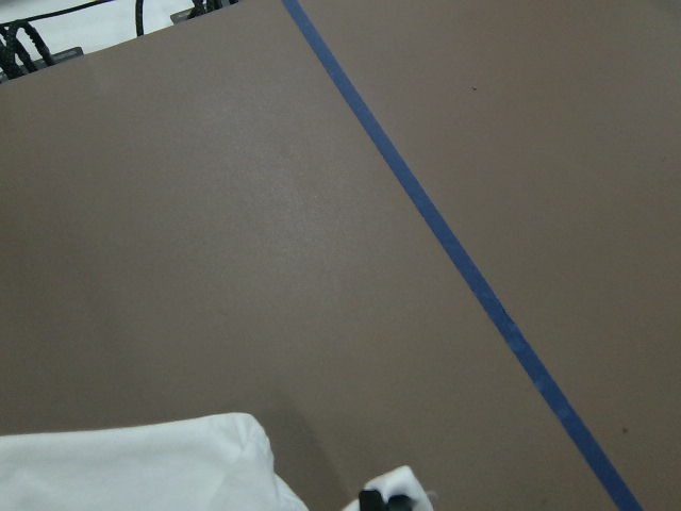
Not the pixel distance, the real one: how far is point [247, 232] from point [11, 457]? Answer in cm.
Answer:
15.1 cm
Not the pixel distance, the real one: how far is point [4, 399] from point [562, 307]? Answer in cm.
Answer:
28.4 cm
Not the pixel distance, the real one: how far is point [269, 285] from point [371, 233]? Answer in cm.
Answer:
6.4 cm
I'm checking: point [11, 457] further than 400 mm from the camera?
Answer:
no
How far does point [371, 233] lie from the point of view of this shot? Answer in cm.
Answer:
27.7 cm
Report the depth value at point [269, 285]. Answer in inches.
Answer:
10.3 in
